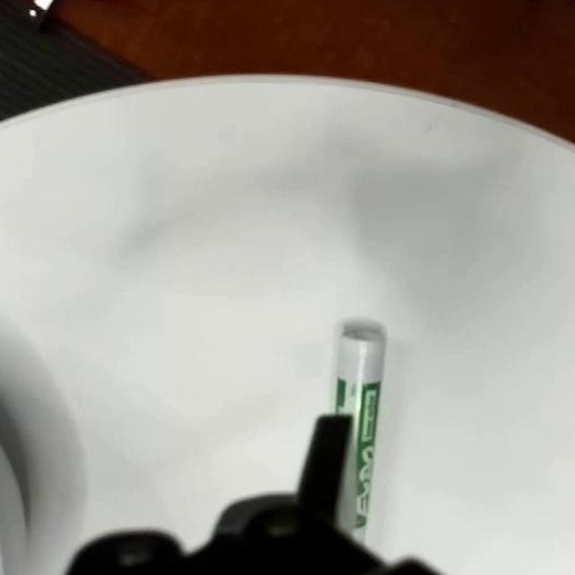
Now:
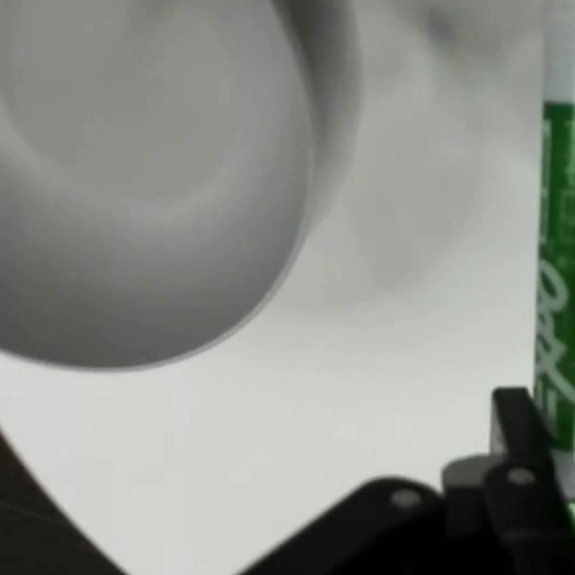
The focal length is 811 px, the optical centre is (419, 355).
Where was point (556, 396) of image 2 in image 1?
moved
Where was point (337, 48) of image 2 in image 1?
[60, 500]
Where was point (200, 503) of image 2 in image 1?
out of view
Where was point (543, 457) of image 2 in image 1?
on the gripper
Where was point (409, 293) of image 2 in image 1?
out of view
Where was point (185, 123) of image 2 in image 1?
out of view
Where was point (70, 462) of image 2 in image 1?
out of view
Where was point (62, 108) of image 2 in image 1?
out of view
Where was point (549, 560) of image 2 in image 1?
on the gripper
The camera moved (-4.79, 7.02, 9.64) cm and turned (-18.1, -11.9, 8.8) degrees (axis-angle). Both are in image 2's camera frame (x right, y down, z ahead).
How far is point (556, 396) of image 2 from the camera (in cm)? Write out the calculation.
Match in image 1: it moved, so can't triangulate
Depth ≈ 14.8 cm
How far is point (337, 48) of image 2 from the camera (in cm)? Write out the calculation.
Match in image 1: (60, 500)
Lens distortion: small
With the camera's turn undone = (60, 500) rotated by (18.1, 11.9, -8.8) degrees = (256, 278)
Shift in y = 278 - 48 = 230 px
Pixels from centre = 278 - 355 = -77 px
Depth = (focal length × move down - pixels from centre × move ahead) / shift = (811 × 7.02 - (-77) × 9.64) / 230 = (5693.22 - (-742.28)) / 230 = 6435.5 / 230 = 28.0 cm
